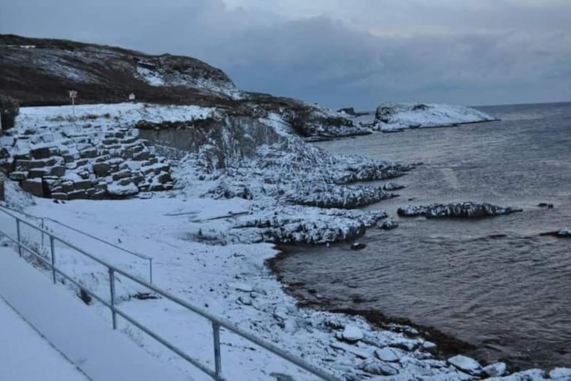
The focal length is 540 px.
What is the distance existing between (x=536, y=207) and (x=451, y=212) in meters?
4.73

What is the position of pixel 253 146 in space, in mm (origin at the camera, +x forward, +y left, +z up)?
(38719, 2301, 3162)

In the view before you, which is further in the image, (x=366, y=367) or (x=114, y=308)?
(x=366, y=367)

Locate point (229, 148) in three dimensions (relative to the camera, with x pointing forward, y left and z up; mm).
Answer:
(36562, 3798, 2834)

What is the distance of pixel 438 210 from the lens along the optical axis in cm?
2612

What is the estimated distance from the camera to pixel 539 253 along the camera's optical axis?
1898cm

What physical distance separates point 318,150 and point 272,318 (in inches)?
1324

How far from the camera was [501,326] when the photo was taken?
12773 mm

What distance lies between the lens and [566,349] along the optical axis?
37.6ft

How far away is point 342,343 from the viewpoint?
11586 mm

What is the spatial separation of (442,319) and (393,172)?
29717 mm

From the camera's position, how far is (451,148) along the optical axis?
65625 mm

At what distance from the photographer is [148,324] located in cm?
991

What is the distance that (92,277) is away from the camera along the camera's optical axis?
36.9 feet

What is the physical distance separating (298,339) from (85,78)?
51978 mm

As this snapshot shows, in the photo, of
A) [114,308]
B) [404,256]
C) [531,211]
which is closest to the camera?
[114,308]

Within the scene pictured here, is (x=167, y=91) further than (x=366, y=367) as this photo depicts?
Yes

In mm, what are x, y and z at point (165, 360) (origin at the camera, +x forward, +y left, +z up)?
(7809, 1739, -2454)

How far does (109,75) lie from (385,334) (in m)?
60.6

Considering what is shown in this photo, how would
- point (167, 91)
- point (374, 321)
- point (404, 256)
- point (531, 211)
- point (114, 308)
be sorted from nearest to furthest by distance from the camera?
point (114, 308) < point (374, 321) < point (404, 256) < point (531, 211) < point (167, 91)

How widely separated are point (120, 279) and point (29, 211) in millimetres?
8398

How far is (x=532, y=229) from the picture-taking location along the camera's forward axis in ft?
73.8
